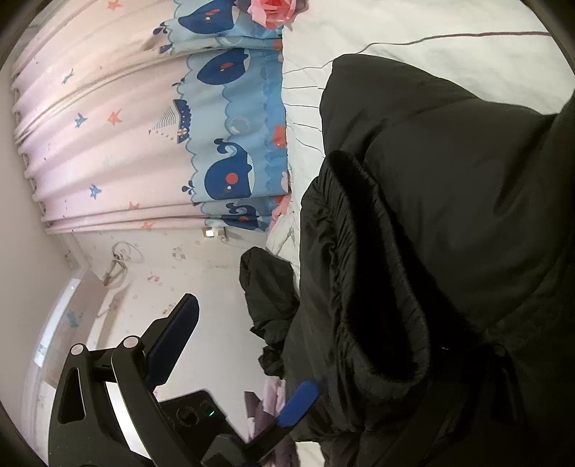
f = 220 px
Query: Farther one, pixel <191, 113> or pixel <123, 184>?
Result: Pixel <123, 184>
Query: Estimate how far from the lens pixel <287, 204> is. A rough figure will do.
Result: 102 cm
Query: How far does pixel <317, 96> lie from the point of view of this shot? A rough figure will do.
Result: 44 cm
